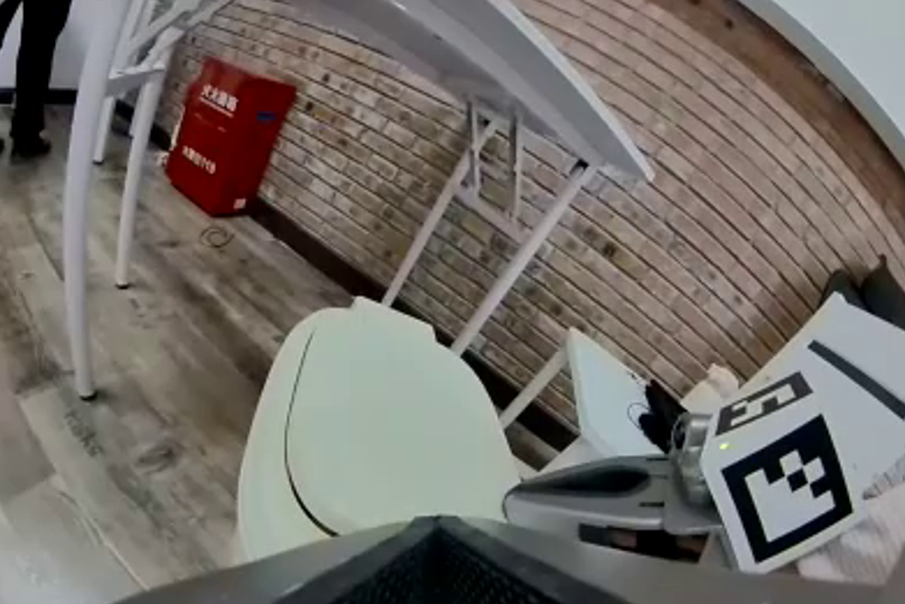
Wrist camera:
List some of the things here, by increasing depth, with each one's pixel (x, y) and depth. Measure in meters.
white folding table: [609, 399], 0.482 m
red fire extinguisher box: [232, 121], 0.979 m

